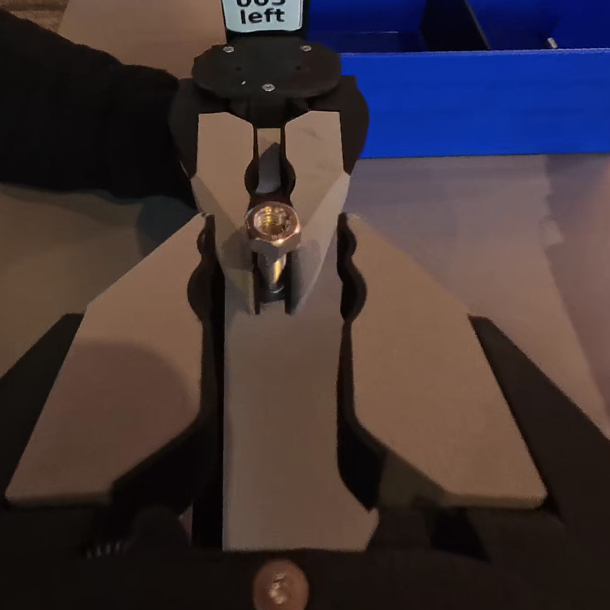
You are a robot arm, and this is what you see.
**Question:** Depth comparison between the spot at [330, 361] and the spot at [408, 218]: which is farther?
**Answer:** That's the spot at [408, 218].

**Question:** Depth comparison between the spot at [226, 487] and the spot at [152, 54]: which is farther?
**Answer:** That's the spot at [152, 54].

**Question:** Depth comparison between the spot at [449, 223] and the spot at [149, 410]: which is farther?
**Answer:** That's the spot at [449, 223].

